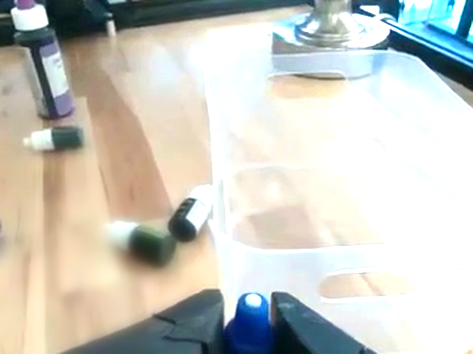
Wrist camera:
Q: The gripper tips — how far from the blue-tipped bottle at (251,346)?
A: 0.7 inches
